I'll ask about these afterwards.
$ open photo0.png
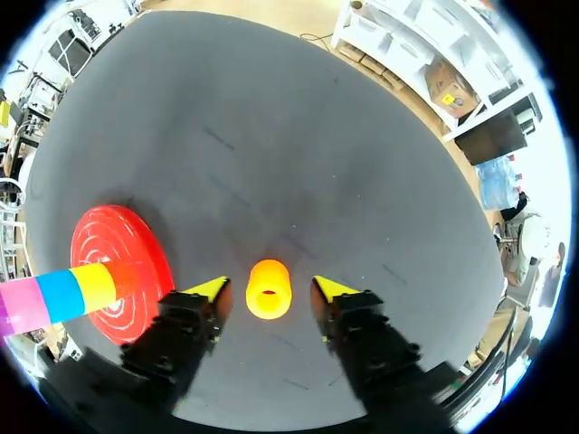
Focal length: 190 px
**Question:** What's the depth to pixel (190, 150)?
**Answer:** From the look of it, pixel (190, 150) is 16.3 cm from the camera.

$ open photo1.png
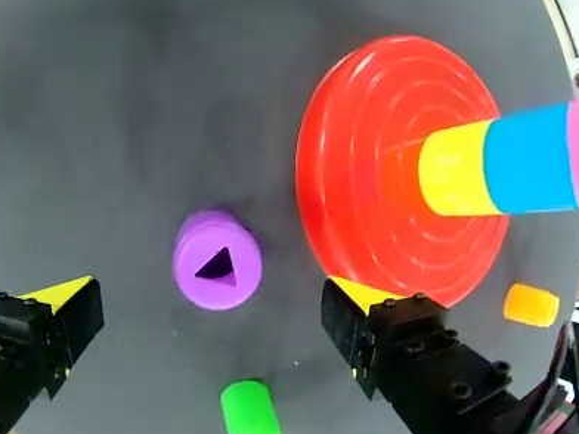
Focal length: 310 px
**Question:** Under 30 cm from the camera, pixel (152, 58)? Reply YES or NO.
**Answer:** YES

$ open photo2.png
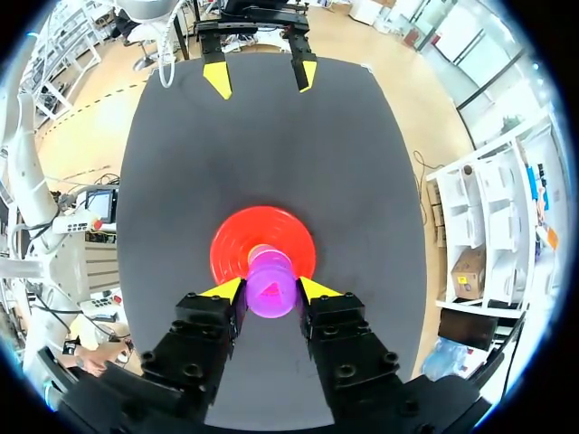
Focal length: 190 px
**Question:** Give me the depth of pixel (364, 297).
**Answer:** The distance from the camera to pixel (364, 297) is 31.2 cm.

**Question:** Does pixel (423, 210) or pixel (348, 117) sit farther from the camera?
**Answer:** In terms of distance to the camera, between pixel (423, 210) and pixel (348, 117) the larger belongs to pixel (423, 210).

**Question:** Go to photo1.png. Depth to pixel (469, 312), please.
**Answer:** The z-distance from the camera to pixel (469, 312) is 20.7 cm.

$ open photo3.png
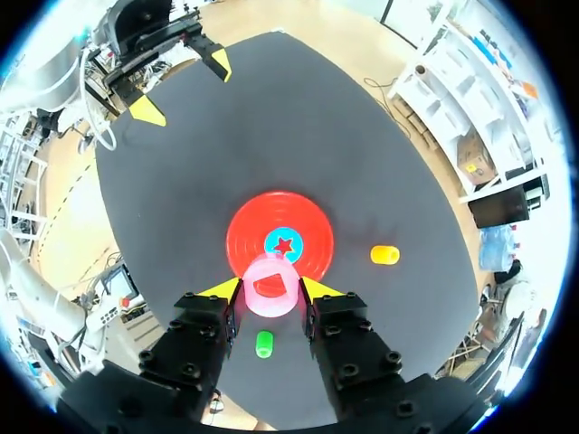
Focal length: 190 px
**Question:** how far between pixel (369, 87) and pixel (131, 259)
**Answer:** The segment joining pixel (369, 87) and pixel (131, 259) has a length of 177.2 cm.

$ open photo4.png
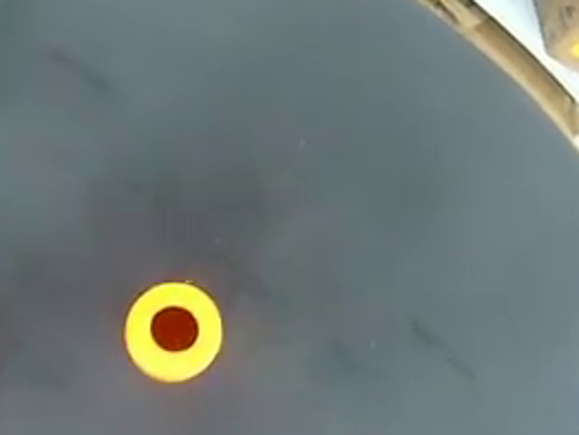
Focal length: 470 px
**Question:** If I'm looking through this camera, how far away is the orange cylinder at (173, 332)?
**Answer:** The distance from the camera to the orange cylinder at (173, 332) is 12.7 cm.

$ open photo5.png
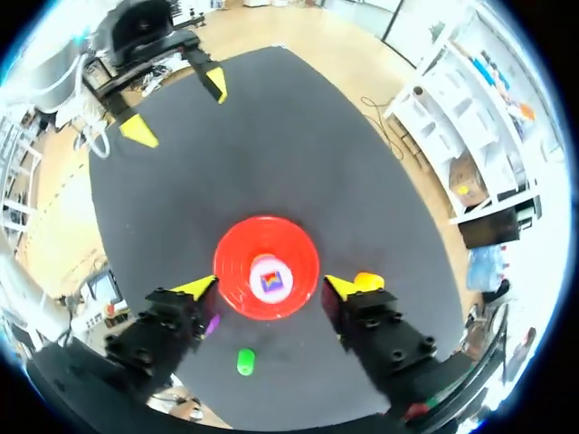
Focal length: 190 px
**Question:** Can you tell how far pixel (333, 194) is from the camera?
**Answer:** The distance from the camera to pixel (333, 194) is 34.0 cm.

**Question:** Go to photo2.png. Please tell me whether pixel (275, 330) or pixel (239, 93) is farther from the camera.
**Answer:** In terms of distance to the camera, between pixel (275, 330) and pixel (239, 93) the larger belongs to pixel (239, 93).

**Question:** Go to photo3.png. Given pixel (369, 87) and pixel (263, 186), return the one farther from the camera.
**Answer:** Of pixel (369, 87) and pixel (263, 186), the one farther from the camera is pixel (369, 87).

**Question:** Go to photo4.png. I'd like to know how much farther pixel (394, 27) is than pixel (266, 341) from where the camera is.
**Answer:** The depth of pixel (394, 27) exceeds that of pixel (266, 341) by 7.0 cm.

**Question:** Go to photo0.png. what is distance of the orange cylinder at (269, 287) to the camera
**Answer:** The distance between the lens and the orange cylinder at (269, 287) is 11.1 cm.

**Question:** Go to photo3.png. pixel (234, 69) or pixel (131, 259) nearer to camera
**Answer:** Comparing pixel (234, 69) and pixel (131, 259), the smaller distance from the camera belongs to pixel (131, 259).

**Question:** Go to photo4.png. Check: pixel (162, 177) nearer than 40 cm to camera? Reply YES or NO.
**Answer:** YES

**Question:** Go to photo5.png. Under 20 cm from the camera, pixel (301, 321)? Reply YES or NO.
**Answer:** NO

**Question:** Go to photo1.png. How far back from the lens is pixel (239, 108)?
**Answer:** Relative to the camera, pixel (239, 108) sits at a depth of 15.0 cm.

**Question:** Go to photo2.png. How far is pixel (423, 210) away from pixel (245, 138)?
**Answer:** distance from pixel (423, 210) to pixel (245, 138) is roughly 143.2 cm

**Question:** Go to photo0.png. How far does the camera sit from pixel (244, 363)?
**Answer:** From where the picture was taken, pixel (244, 363) is about 15.0 cm away.

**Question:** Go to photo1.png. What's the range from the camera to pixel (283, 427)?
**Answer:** The depth of pixel (283, 427) is 17.3 cm.

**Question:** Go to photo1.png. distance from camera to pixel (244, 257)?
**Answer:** Looking through the camera, pixel (244, 257) is about 10.3 cm away.

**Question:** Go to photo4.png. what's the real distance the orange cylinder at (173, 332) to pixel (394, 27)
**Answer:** A straight line from the orange cylinder at (173, 332) to pixel (394, 27) would be 21.2 cm long.

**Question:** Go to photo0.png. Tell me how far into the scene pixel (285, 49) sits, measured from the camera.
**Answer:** Along the camera's viewing axis, pixel (285, 49) is 17.3 cm out.

